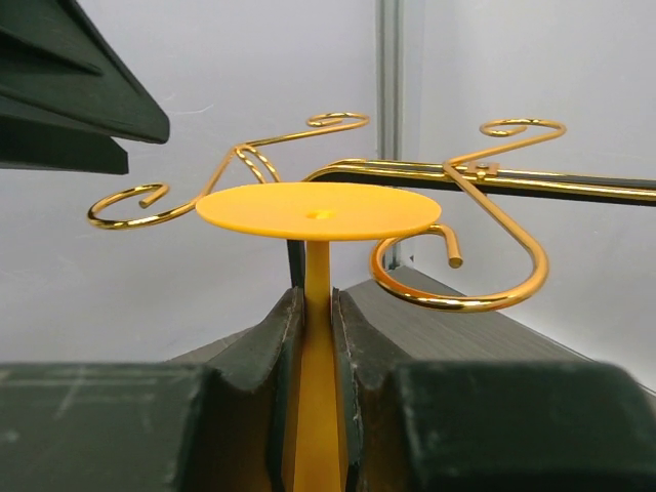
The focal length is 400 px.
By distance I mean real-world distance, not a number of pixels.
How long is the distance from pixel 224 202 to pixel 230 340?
1.530ft

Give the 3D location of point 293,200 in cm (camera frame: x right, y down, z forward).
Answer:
(-0.9, -1.6, 13.1)

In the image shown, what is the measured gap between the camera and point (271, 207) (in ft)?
0.40

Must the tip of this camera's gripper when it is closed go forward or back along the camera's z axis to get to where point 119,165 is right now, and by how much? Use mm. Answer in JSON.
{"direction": "forward", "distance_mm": 93}

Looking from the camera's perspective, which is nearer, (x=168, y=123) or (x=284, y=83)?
(x=168, y=123)

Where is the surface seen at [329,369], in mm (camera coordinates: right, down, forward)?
(2, 37, 126)

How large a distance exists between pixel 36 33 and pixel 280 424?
16.4 centimetres

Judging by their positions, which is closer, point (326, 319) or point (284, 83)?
point (326, 319)

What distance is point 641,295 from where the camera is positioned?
425 millimetres

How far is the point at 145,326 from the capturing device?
0.55 meters

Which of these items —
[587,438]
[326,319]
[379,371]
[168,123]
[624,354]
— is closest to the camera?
[587,438]

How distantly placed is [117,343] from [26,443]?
58.3cm

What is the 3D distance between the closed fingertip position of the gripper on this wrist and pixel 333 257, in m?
0.55

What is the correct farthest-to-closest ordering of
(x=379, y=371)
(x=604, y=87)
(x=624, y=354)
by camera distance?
1. (x=624, y=354)
2. (x=604, y=87)
3. (x=379, y=371)

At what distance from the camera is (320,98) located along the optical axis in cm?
58.6

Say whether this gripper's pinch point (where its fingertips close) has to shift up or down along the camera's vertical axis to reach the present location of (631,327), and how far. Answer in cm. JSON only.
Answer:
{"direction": "down", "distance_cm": 6.7}

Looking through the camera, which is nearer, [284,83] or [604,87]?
[604,87]

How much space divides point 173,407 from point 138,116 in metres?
0.17

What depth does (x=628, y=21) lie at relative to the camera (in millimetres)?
371

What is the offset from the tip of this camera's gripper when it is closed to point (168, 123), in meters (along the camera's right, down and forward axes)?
(-0.068, -0.076, 0.033)

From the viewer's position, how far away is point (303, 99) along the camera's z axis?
0.57m

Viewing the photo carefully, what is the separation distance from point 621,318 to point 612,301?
0.78 inches

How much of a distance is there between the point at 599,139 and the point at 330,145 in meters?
0.35

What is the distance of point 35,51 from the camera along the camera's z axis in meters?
0.14

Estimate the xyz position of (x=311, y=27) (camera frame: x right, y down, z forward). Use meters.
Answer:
(-0.015, -0.304, 0.543)

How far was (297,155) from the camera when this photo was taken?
0.60m

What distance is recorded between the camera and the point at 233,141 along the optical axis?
53.9 cm
